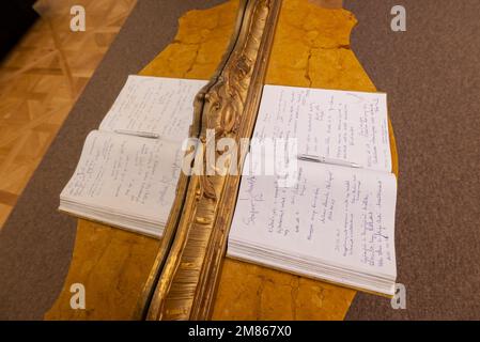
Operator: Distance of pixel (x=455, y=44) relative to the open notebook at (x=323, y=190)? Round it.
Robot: About 61 cm.
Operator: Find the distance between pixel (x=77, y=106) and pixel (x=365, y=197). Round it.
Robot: Around 73 cm.
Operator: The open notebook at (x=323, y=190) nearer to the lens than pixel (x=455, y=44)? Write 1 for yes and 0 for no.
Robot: 1
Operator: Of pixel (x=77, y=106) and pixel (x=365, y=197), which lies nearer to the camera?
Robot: I'd say pixel (x=365, y=197).
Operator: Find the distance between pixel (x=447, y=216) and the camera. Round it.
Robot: It's about 71 cm away.
